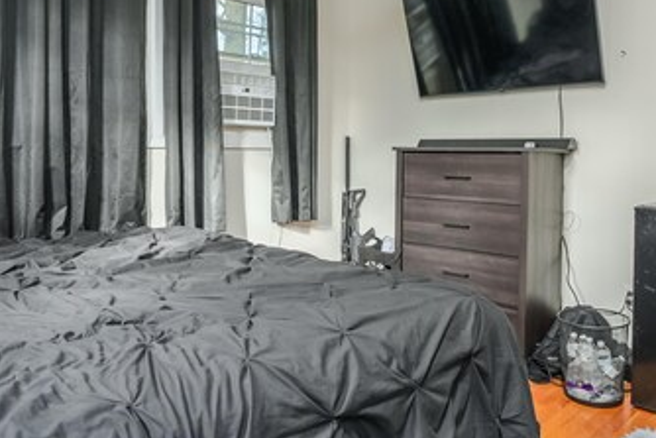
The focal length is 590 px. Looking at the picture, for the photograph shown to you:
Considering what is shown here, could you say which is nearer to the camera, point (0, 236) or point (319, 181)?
point (0, 236)

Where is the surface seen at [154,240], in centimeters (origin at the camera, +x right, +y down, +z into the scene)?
(-69, 8, 242)

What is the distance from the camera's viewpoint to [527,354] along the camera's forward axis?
9.39 feet

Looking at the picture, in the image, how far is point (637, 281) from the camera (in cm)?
242

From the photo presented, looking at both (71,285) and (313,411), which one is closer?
(313,411)

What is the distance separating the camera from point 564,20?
287 cm

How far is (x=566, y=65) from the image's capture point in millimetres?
2911

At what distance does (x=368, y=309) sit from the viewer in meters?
1.58

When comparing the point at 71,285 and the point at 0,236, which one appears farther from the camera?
the point at 0,236

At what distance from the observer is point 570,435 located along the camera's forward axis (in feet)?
7.41

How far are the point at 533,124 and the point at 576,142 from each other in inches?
10.4

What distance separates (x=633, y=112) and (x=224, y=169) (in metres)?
2.21

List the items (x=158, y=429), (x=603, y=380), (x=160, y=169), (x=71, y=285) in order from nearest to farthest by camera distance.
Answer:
(x=158, y=429) < (x=71, y=285) < (x=603, y=380) < (x=160, y=169)

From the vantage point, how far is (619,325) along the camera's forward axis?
2846 millimetres

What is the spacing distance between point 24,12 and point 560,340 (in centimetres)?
282

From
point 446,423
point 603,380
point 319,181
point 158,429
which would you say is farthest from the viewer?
point 319,181

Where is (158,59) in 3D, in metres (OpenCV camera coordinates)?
(-0.88, -0.84, 3.07)

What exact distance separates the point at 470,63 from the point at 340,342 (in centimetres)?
235

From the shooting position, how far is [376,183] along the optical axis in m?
3.98

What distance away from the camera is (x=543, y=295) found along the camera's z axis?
294 cm

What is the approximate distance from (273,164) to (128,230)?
1117 millimetres

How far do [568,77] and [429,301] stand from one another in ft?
6.08

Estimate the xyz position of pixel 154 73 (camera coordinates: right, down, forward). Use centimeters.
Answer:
(-90, -77, 307)
